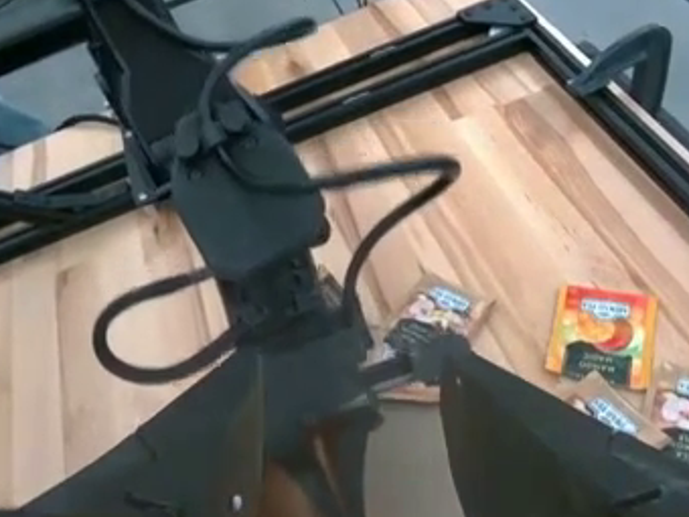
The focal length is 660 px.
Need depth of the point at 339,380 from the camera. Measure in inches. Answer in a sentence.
Measured from the camera, the point at 339,380 is 13.0 in away.

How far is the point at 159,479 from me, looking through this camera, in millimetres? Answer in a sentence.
The point at 159,479 has a depth from the camera of 61 mm.

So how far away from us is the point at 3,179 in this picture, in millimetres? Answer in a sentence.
The range from the camera to the point at 3,179 is 731 mm.

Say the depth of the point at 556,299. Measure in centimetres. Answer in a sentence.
The distance from the camera to the point at 556,299 is 50.4 cm.

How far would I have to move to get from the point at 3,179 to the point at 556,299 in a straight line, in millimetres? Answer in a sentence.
The vector from the point at 3,179 to the point at 556,299 has a length of 611 mm.

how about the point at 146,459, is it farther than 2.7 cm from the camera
yep

